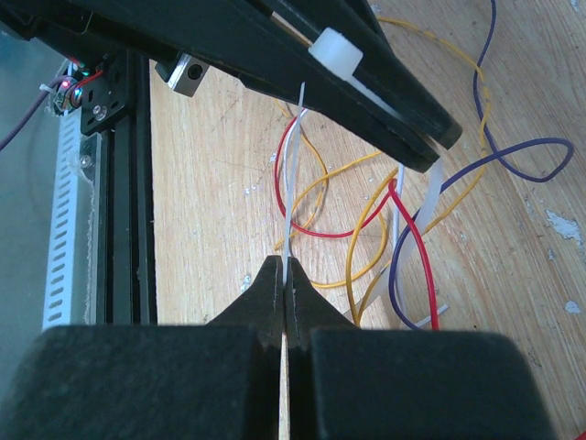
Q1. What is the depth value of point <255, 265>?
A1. 0.230 m, roughly.

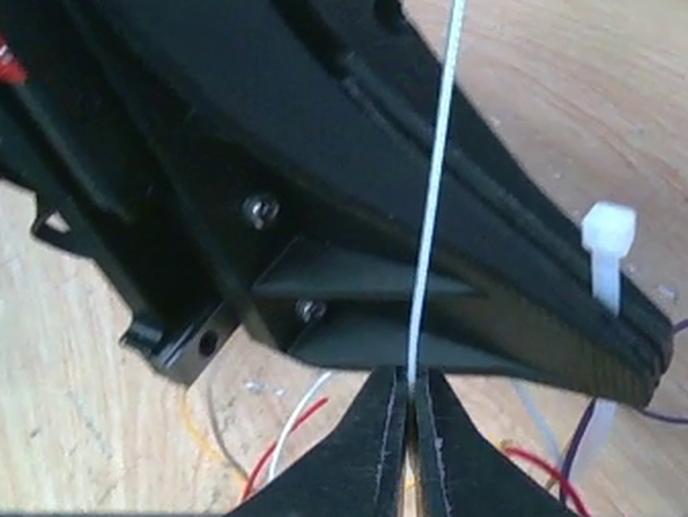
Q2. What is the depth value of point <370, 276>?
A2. 0.151 m, roughly.

